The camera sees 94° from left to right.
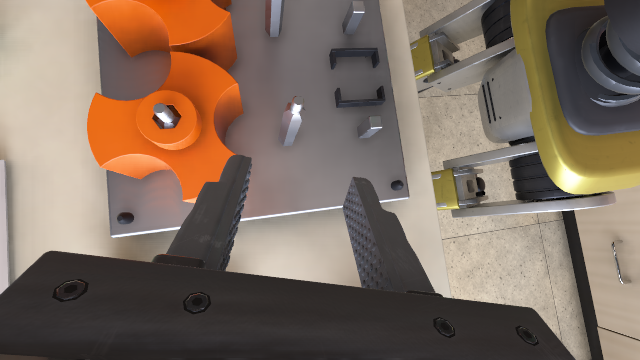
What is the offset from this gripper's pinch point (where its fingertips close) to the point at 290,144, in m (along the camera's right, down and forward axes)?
(-0.017, -0.035, 0.128)

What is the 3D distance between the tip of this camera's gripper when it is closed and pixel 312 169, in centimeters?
13.5

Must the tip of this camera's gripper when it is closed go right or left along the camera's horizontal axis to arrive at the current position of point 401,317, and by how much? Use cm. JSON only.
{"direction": "right", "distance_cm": 2.8}

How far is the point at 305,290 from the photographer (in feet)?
0.208

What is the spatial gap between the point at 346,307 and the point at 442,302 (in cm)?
2.5

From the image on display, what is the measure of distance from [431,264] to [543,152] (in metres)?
0.197

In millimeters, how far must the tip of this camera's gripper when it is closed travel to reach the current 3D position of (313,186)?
132

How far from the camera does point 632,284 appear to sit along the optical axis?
1047mm

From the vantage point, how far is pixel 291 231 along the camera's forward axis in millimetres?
315

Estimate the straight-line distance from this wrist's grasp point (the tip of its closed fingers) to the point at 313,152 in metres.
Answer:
0.139

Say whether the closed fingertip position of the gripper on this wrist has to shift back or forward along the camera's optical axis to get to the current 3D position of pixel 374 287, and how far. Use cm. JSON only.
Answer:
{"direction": "back", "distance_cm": 5.2}

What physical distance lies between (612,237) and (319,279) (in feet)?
4.349

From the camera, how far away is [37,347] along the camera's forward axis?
0.140ft

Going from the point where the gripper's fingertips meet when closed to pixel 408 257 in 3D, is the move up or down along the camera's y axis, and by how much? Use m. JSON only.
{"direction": "down", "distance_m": 0.025}

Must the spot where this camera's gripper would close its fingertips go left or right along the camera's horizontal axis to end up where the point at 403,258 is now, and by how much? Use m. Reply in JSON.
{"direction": "right", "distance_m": 0.039}

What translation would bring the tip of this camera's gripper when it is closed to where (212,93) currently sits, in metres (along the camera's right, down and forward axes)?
(-0.066, -0.063, 0.059)

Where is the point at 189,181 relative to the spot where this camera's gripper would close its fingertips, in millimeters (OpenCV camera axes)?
(-78, -1, 49)

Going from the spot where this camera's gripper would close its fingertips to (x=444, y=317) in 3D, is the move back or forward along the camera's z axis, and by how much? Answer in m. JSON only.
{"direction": "back", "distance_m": 0.086}

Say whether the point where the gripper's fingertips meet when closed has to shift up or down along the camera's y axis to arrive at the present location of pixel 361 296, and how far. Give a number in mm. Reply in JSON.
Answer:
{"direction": "down", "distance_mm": 24}

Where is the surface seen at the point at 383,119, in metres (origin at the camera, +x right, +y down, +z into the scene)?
(0.065, -0.062, 0.306)
